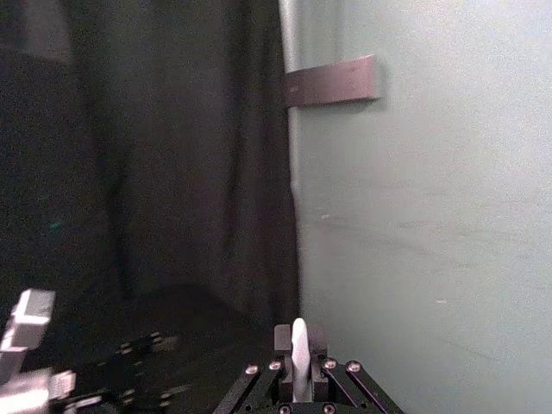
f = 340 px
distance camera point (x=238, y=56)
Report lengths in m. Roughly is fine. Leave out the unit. 0.86
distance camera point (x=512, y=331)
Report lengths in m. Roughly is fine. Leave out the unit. 0.64
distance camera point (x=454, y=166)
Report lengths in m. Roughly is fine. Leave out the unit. 0.67
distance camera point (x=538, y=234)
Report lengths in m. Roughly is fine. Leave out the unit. 0.59
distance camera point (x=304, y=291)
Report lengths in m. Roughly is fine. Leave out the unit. 1.03
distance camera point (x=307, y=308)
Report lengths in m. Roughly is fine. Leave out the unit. 1.04
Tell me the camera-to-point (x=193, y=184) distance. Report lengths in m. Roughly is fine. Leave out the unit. 0.89
